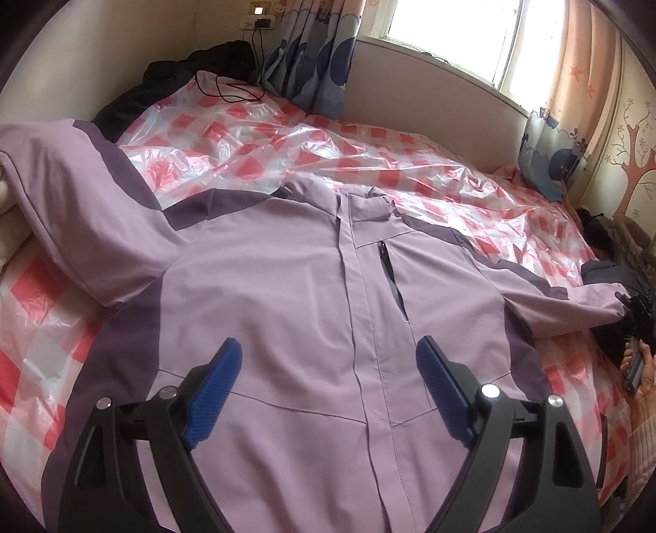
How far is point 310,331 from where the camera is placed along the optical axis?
217 millimetres

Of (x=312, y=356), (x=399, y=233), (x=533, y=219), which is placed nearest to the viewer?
(x=312, y=356)

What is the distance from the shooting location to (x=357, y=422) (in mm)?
160

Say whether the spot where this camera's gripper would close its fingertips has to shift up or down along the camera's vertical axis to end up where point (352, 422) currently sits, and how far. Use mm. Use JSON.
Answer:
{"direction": "down", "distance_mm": 72}

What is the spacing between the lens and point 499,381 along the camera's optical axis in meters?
0.214

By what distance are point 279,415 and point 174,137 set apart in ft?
2.033

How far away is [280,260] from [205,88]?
2.028 ft

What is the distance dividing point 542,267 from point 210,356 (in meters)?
0.712

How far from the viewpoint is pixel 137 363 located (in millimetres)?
161

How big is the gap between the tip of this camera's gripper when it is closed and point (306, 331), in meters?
0.089

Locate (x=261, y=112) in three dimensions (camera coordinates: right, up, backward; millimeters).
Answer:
(-189, 461, -606)

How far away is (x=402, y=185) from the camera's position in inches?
23.79

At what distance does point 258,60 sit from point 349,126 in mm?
435

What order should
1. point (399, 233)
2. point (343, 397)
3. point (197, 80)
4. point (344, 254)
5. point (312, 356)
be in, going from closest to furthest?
point (343, 397), point (312, 356), point (344, 254), point (399, 233), point (197, 80)

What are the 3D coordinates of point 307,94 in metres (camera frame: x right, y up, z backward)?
(-0.068, 0.634, -0.733)

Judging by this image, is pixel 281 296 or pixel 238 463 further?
pixel 281 296

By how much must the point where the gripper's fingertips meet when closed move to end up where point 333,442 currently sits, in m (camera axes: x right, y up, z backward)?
(0.005, -0.080, -0.015)

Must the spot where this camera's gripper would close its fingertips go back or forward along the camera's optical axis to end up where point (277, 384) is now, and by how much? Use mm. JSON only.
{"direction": "forward", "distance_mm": 50}

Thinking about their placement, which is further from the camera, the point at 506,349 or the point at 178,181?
the point at 178,181

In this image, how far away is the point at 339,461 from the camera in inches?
5.34

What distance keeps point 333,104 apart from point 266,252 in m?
0.738

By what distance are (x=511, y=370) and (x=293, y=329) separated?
26.0 cm

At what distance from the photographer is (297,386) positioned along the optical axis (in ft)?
0.582

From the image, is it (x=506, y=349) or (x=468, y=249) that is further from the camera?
(x=468, y=249)

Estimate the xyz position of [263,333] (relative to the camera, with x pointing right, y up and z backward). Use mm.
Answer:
(-55, -53, -211)

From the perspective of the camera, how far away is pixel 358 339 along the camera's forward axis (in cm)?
23.7

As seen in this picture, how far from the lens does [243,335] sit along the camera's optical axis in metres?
0.209
